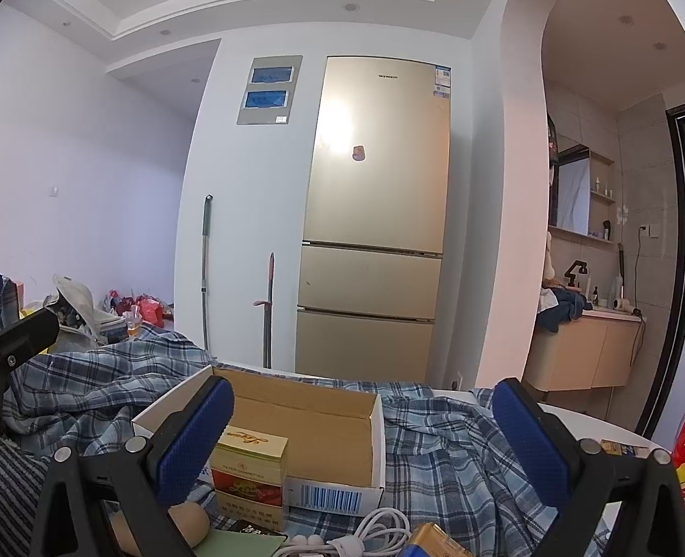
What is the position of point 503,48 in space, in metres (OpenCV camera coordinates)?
(0.762, -1.141, 1.034)

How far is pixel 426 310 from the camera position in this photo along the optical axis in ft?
3.641

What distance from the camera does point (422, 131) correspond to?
41.63 inches

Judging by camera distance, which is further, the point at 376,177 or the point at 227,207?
the point at 227,207

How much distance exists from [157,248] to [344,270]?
2.868m

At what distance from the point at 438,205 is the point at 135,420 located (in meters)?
1.099

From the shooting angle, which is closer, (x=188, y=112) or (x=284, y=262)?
(x=284, y=262)

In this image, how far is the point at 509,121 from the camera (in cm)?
108.4

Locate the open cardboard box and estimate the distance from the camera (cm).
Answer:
(312, 421), 35.8 cm

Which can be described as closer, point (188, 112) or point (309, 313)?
point (309, 313)

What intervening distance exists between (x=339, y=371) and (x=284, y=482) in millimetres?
999

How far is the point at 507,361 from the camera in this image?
1177 mm

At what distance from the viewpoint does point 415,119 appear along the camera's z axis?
3.461 ft

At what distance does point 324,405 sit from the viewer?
38.2 centimetres

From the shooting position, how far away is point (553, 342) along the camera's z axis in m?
1.131

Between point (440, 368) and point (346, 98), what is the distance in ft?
4.845

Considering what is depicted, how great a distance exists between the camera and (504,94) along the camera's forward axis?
42.20 inches

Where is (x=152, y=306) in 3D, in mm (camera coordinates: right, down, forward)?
(-1881, 256, 2605)
